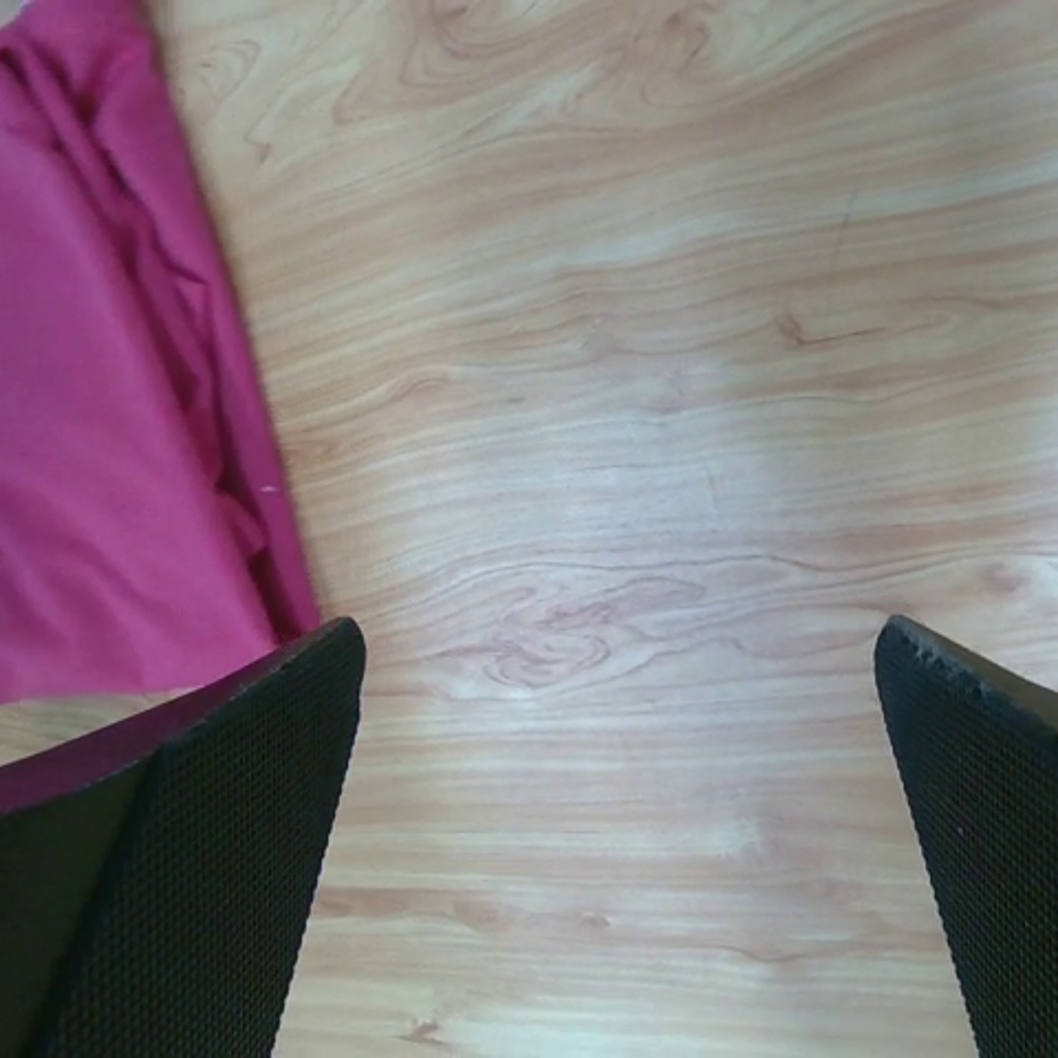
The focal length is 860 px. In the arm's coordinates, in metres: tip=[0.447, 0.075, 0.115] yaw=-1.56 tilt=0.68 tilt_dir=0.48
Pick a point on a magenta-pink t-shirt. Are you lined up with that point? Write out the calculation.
Magenta-pink t-shirt: at (115, 538)
Going straight down, the gripper lands at: (744, 512)
Error right in the image ≈ -0.214 m
Error up in the image ≈ -0.023 m
Image right, in the arm's axes = (cos(yaw), sin(yaw)) = (cos(-1.56), sin(-1.56)) = (0.011, -1.000)
Image up, in the arm's axes = (-sin(yaw), cos(yaw)) = (1.000, 0.011)
Move = error right * image right + error up * image up = -0.214 * (0.011, -1.000) + (-0.023) * (1.000, 0.011) = (-0.025, 0.214) m
Goal = tip + move = (0.447, 0.075) + (-0.025, 0.214) = (0.422, 0.289) m
Distance to move = sqrt((-0.025)^2 + 0.214^2) = 0.215 m
Lined up (within 0.02 m)? 0.215 >= 0.02, so no
